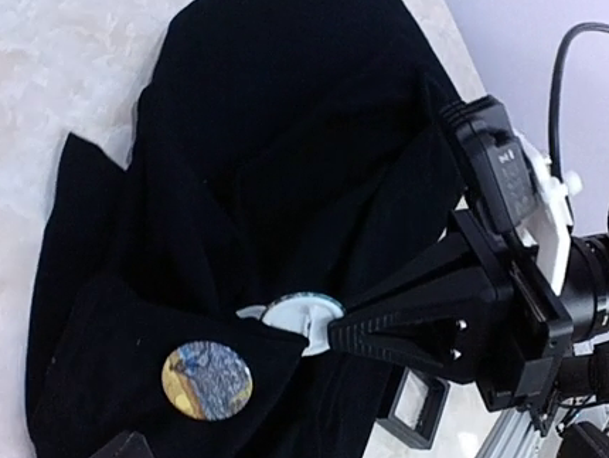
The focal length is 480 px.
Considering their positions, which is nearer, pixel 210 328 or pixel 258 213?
pixel 210 328

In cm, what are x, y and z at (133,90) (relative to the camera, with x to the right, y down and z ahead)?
(-11.4, -9.0, 30.7)

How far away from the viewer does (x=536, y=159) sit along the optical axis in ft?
0.59

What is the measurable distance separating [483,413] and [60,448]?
44.2cm

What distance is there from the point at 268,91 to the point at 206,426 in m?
0.26

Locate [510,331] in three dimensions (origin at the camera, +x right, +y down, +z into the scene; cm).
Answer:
(9.4, 4.8, 21.2)

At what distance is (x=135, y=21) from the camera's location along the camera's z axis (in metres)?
0.32

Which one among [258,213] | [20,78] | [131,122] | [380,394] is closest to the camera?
[20,78]

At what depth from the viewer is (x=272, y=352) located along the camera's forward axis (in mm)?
238

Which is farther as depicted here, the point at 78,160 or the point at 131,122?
the point at 131,122

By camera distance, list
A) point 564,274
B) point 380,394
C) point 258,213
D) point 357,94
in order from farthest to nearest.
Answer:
point 357,94 → point 380,394 → point 258,213 → point 564,274

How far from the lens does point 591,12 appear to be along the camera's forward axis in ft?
2.01

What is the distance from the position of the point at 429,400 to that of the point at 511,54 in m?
0.57

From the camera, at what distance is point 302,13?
43.3 centimetres

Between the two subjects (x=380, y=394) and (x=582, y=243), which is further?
(x=380, y=394)

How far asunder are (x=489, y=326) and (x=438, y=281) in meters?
0.03

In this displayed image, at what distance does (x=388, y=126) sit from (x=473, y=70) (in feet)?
0.99

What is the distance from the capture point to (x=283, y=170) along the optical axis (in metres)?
0.37

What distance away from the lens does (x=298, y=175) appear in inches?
14.87

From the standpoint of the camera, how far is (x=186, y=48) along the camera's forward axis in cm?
33.7

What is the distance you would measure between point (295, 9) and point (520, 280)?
329 millimetres

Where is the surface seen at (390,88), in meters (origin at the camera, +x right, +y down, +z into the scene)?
(0.088, -0.145, 0.495)

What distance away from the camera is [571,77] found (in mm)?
670
